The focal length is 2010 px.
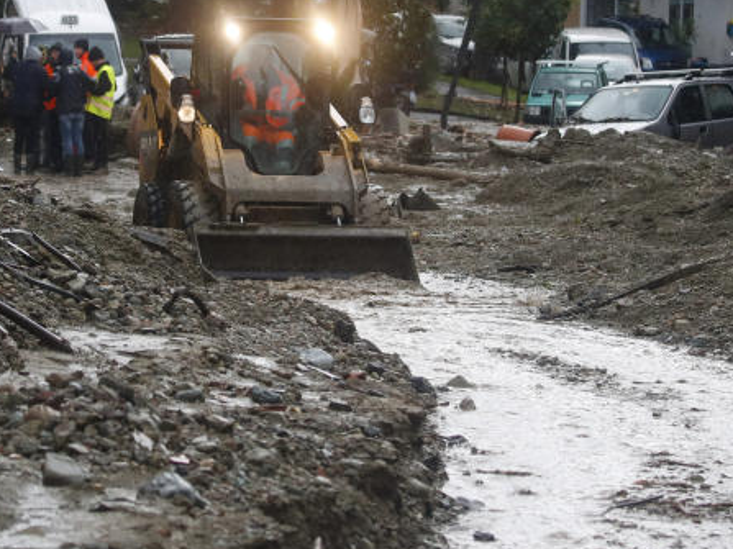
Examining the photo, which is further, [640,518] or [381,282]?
[381,282]

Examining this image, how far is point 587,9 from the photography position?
59688mm

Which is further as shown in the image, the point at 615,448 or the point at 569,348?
the point at 569,348

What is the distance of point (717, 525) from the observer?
8573 millimetres

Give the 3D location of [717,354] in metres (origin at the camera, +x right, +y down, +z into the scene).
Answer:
(2.32, 0.53, 13.48)

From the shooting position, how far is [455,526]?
8.45 m

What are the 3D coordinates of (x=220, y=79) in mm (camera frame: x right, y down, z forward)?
(-1252, -1675, 17191)

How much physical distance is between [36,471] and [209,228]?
29.0ft

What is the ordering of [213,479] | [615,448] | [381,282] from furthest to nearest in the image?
[381,282], [615,448], [213,479]

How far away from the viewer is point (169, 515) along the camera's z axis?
697cm

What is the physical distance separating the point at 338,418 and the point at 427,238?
37.5ft

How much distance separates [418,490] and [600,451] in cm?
176

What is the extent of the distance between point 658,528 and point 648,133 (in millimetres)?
20991

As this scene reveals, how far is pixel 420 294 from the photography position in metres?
15.9

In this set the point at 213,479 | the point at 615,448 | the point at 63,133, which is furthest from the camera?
the point at 63,133

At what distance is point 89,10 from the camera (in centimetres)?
3190

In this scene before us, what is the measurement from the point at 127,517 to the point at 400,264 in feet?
31.2

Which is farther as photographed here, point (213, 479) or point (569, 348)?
point (569, 348)

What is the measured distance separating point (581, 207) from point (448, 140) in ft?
37.8

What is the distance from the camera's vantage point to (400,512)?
8.25 metres

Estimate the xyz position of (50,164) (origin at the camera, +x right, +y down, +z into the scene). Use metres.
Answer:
(-4.20, -1.46, 26.51)

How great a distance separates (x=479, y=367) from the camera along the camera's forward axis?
12.4 m

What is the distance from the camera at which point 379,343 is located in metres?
13.2
